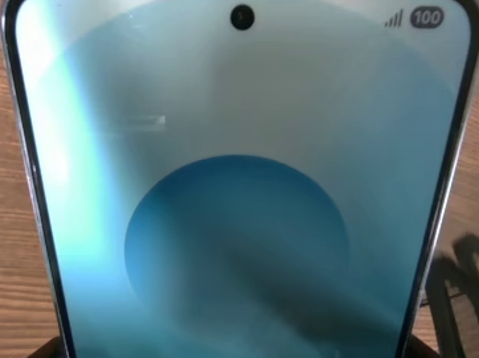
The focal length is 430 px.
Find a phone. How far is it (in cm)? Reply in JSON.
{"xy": [242, 102], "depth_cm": 6.7}
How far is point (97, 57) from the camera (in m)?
0.07
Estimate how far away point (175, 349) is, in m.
0.09
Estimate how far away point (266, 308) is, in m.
0.08
